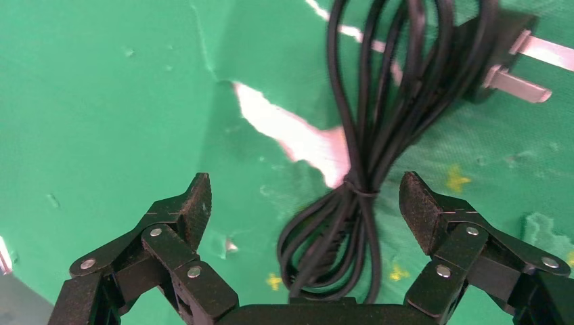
- What depth does the camera see the spot at <42, 235> at in mm? Roughly is fine.
- Approx. 317 millimetres.
- How far does the camera sit from the spot at <432, 152> in mm? Roughly is fine.
- Approx. 154 millimetres.
- Measure how much further back the spot at <320, 114> is relative to the spot at <400, 145>. Use mm. Roughly is fine.
- Approx. 28 millimetres.
- Tell which is farther away: the spot at <368, 163> or the spot at <443, 205>.
- The spot at <368, 163>.
- How far is the spot at <139, 271> from where the picture was taken in mm? Roughly is fine.
- Approx. 99 millimetres.
- Estimate, in the real 3D scene, the distance from the spot at <400, 145> to the spot at <368, 163>. Use mm. Roughly is fine.
- Approx. 19 millimetres.
